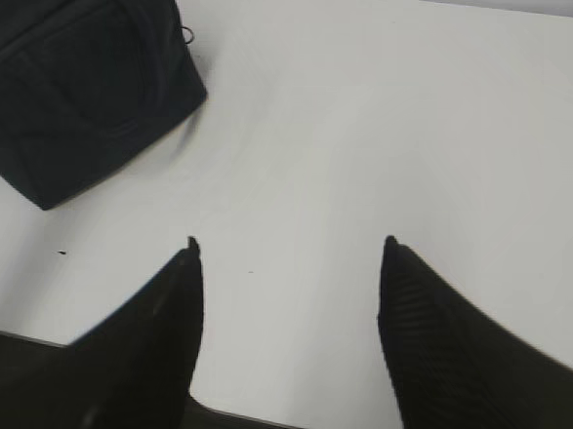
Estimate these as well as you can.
Input: Is the bag seen at (89,72) found on the right side of the jaws from the camera's view? Yes or no?
Output: No
Input: find the forward offset of the bag seen at (89,72) from the fingertips along the gripper's pointing direction
Output: 34.7 centimetres
